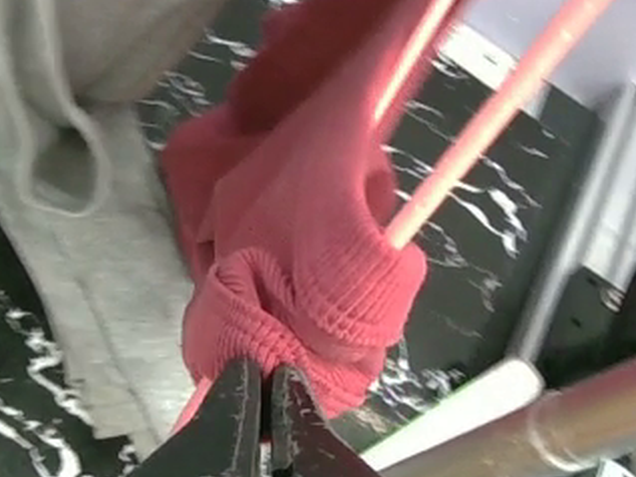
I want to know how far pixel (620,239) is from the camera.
Approximately 64.0 centimeters
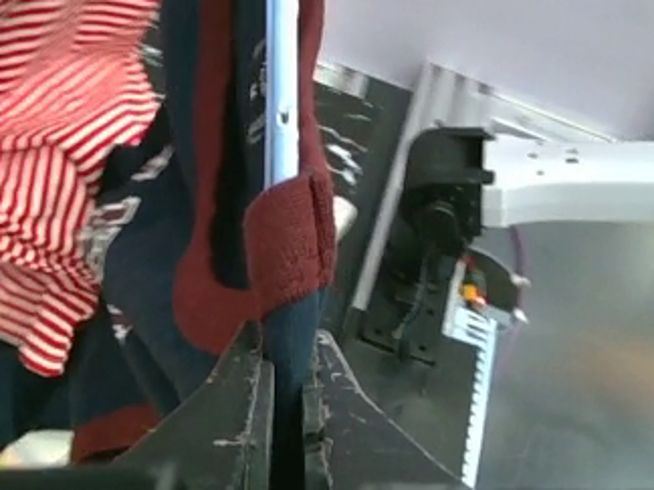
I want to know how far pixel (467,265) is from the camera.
Approximately 75.5 centimeters
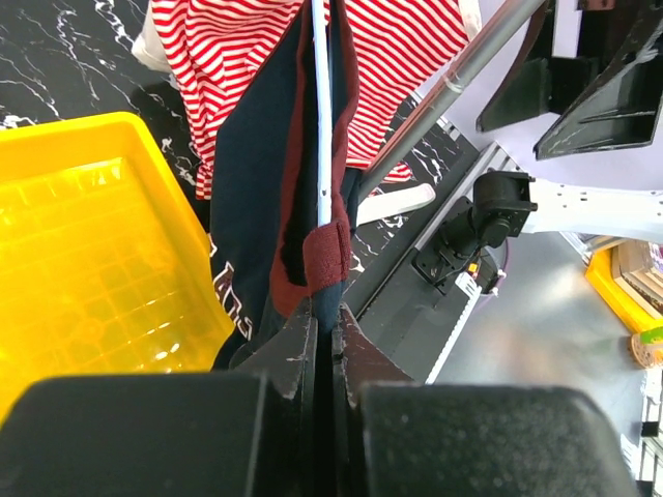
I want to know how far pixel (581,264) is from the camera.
Approximately 80.5 centimeters
